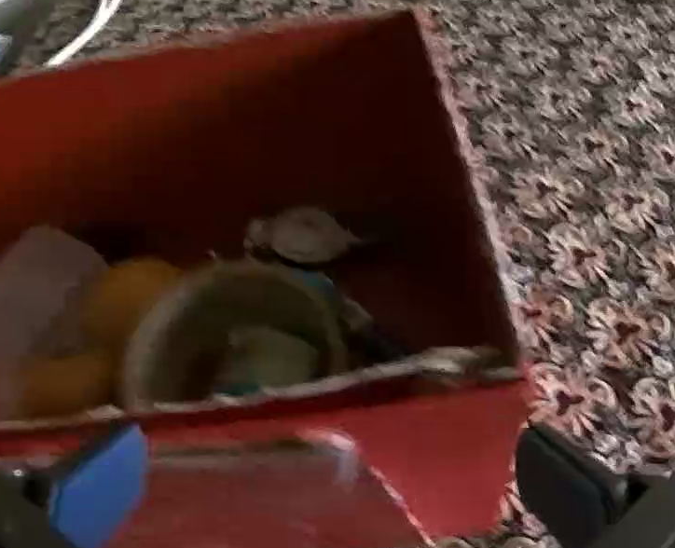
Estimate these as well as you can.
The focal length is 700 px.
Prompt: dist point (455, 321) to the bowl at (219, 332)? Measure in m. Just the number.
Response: 0.107

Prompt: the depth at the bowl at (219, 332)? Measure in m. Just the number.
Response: 0.290

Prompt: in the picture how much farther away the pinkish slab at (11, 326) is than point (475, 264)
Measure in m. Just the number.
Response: 0.071

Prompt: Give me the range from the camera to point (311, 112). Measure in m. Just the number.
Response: 0.322

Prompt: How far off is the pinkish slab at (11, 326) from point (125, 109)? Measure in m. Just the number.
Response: 0.116

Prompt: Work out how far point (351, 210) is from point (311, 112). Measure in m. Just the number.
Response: 0.064

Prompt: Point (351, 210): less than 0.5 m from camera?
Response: Yes

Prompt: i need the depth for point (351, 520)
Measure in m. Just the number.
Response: 0.230

